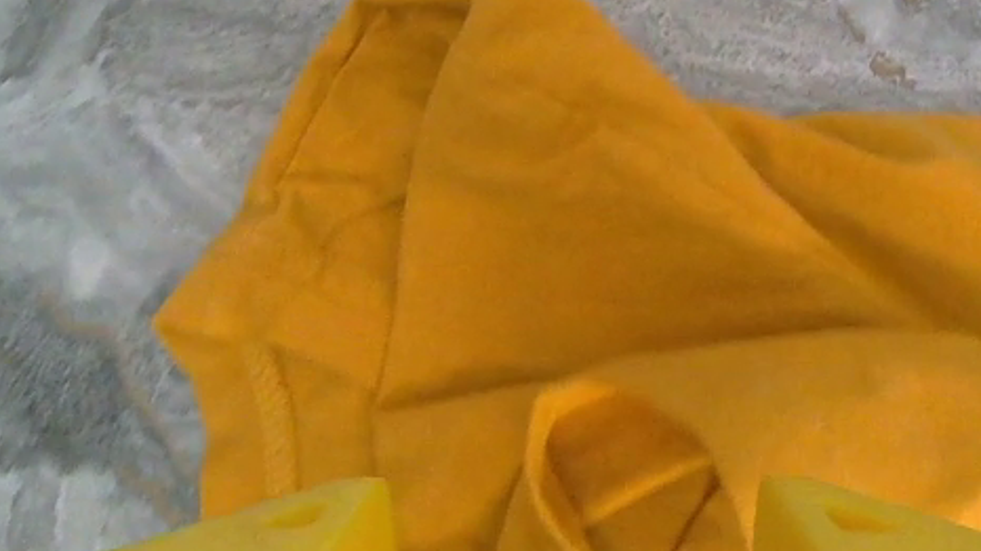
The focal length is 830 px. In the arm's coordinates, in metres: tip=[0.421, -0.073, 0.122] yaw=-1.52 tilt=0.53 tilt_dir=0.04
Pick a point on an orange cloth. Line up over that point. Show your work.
Orange cloth: at (535, 287)
Spot straight below the gripper: (571, 417)
Offset right in the picture ≈ -0.008 m
Offset up in the picture ≈ 0.026 m
Picture right, in the arm's axes = (cos(yaw), sin(yaw)) = (cos(-1.52), sin(-1.52)) = (0.051, -0.999)
Picture up, in the arm's axes = (-sin(yaw), cos(yaw)) = (0.999, 0.051)
Move = offset right × picture right + offset up × picture up = -0.008 × (0.051, -0.999) + 0.026 × (0.999, 0.051) = (0.026, 0.009) m
New position = tip + move = (0.421, -0.073) + (0.026, 0.009) = (0.447, -0.064) m
Distance to move = √(0.026² + 0.009²) = 0.028 m
Lined up before the move (within 0.02 m)? 0.028 ≥ 0.02, so no
